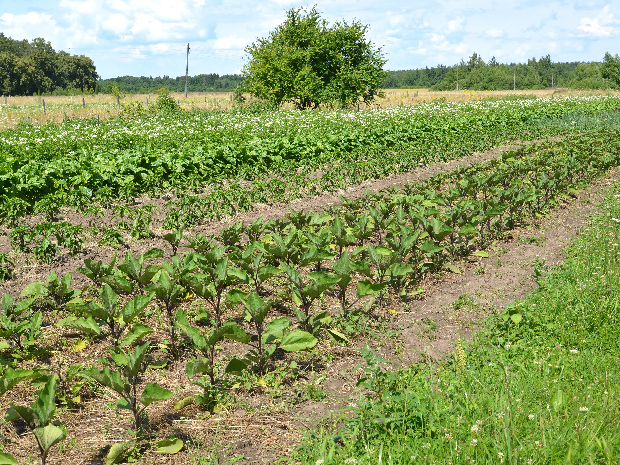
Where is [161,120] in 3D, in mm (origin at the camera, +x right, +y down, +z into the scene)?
(-6946, -5229, 21114)

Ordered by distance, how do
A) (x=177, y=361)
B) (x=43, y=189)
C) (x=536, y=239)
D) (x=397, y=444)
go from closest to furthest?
1. (x=397, y=444)
2. (x=177, y=361)
3. (x=536, y=239)
4. (x=43, y=189)

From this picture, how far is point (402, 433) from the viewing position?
7.94ft

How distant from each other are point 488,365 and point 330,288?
135 centimetres

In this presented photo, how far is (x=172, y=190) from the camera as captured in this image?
808 cm

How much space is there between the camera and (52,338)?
3622 millimetres

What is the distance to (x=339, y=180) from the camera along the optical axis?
29.6 feet

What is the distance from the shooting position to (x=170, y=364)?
11.1ft

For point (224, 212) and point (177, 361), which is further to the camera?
point (224, 212)

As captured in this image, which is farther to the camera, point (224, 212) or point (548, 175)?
point (548, 175)

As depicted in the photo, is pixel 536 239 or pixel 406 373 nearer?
pixel 406 373

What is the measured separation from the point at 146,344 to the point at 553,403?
2.35 metres

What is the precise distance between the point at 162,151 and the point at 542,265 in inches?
282

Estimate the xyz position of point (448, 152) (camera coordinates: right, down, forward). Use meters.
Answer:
(3.83, -2.24, 12.74)

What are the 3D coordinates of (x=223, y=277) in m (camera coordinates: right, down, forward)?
(-0.72, 0.37, 3.74)

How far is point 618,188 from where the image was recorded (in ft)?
29.1

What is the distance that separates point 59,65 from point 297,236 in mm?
80900

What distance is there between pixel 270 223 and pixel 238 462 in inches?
133

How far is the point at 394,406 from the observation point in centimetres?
264

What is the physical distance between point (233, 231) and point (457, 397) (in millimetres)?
3011

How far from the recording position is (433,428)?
2415mm

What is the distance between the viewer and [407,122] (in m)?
17.3

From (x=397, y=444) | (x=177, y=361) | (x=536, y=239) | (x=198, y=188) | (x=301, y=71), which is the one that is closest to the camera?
(x=397, y=444)
